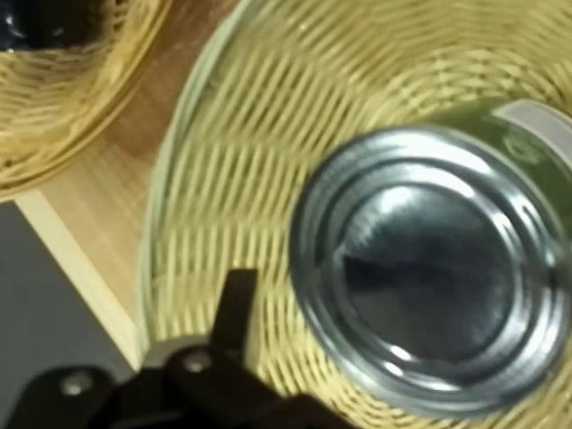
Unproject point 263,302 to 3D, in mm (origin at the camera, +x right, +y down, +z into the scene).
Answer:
(-8, 31, 237)

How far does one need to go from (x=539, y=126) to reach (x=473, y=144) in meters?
0.038

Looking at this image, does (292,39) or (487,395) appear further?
(292,39)

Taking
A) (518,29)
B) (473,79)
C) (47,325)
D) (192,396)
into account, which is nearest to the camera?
(192,396)

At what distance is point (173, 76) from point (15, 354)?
1.897 metres

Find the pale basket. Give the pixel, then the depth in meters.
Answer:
(247, 159), 0.219 meters

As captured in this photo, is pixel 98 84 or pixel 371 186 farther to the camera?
pixel 98 84

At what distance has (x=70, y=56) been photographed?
259 mm

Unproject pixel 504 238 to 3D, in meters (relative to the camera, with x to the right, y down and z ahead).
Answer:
(0.046, 0.005, 0.138)

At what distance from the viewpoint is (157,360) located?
11.8cm

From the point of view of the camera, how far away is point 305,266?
16.3 cm

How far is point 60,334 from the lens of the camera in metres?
1.839

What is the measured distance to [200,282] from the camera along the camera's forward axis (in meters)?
0.231

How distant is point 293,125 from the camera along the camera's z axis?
21.8 centimetres

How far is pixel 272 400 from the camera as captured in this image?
9.9cm

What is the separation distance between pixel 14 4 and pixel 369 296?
14.5 cm

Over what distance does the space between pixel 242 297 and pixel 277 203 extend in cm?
9.1

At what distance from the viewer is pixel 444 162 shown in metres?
0.139

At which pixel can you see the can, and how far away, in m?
[430, 269], 0.148 m
